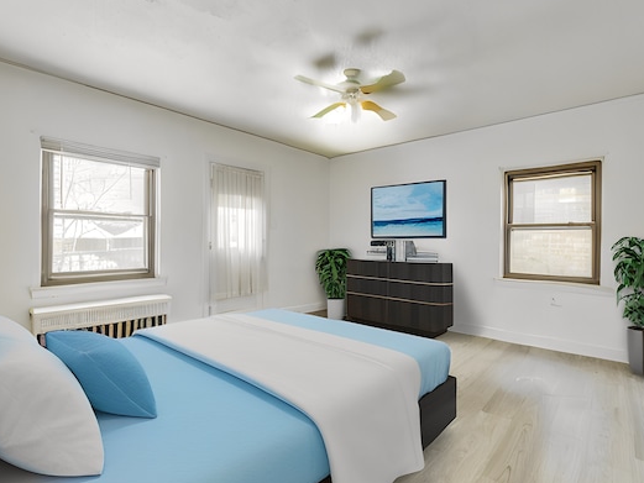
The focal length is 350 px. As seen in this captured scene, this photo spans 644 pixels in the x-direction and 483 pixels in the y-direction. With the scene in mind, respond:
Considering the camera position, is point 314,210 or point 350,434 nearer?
point 350,434

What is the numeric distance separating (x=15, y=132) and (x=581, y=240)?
217 inches

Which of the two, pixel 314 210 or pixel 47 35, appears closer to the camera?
pixel 47 35

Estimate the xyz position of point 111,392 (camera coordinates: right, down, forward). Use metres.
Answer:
(-0.75, 0.55, 1.33)

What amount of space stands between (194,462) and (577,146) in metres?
4.27

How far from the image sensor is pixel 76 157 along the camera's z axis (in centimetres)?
352

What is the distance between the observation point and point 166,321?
391 centimetres

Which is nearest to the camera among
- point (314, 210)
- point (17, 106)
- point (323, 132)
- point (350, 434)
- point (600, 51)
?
point (350, 434)

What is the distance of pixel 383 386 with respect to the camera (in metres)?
1.62

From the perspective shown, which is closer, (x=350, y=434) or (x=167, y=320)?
(x=350, y=434)

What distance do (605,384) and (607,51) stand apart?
2.64m

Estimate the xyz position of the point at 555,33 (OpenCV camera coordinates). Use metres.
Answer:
(1.62, -1.43, 2.30)

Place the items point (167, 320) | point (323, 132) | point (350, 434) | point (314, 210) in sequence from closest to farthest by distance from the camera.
point (350, 434) → point (167, 320) → point (323, 132) → point (314, 210)

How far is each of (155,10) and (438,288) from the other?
3.70 meters

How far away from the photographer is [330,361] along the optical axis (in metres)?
1.80

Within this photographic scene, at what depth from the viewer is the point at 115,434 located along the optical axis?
1234 mm

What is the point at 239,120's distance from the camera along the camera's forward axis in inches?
168

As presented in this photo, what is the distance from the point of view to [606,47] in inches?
96.0

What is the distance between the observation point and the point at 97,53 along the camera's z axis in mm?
2824

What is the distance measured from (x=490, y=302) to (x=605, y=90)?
8.10ft

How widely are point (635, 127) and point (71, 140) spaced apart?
5.38 metres

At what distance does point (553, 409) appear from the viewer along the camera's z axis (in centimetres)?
239

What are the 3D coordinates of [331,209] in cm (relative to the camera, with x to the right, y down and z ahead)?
(19, -55, 602)
